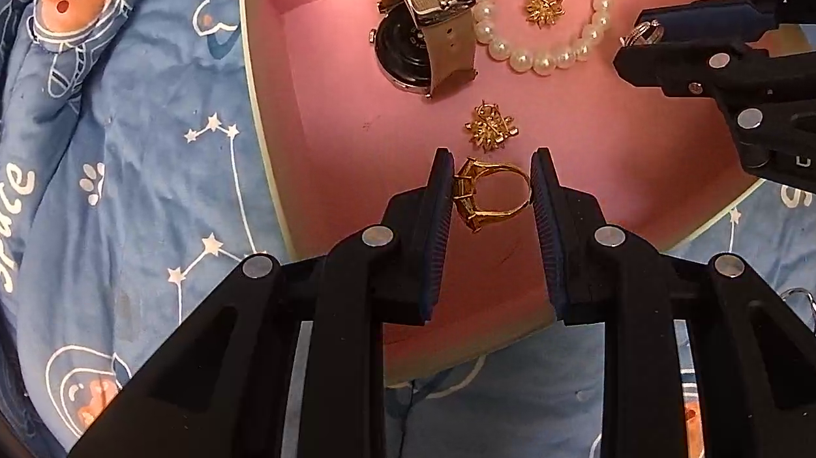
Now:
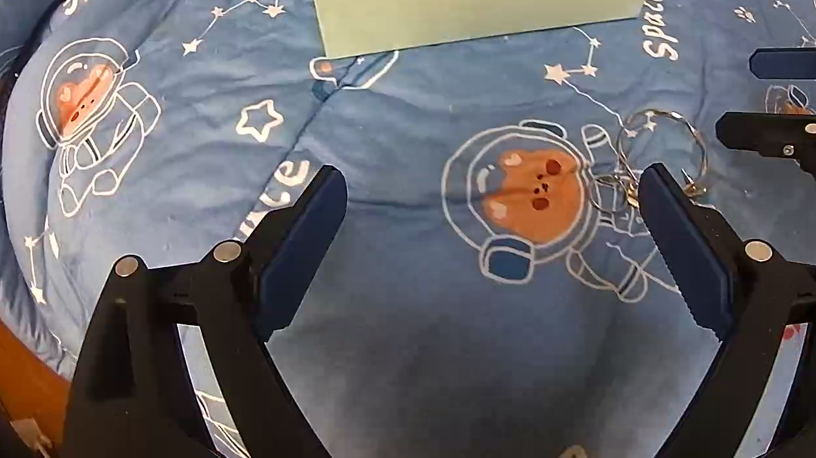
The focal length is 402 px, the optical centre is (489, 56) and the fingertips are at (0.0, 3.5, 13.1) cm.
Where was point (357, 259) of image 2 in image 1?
out of view
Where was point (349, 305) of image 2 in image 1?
out of view
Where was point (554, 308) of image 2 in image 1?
out of view
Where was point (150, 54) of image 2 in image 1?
[137, 364]
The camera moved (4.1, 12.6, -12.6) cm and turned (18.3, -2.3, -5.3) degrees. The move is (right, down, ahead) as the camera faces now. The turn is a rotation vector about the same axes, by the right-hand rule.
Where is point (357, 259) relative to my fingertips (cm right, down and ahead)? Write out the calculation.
In image 1: out of view, so can't triangulate
Estimated depth ≈ 12.5 cm
Right of the camera ≈ -4.7 cm
Down from the camera ≈ 7.3 cm
Offset = (right, down, depth) - fingertips = (-4.7, 7.3, 12.5) - (0.0, 3.5, 13.1) = (-4.7, 3.8, -0.6) cm
Between the fingers? no
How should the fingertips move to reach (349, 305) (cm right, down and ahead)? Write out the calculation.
In image 1: out of view, so can't triangulate
Estimated depth ≈ 11.2 cm
Right of the camera ≈ -4.8 cm
Down from the camera ≈ 8.5 cm
Offset = (right, down, depth) - fingertips = (-4.8, 8.5, 11.2) - (0.0, 3.5, 13.1) = (-4.8, 5.0, -1.9) cm
Between the fingers? no
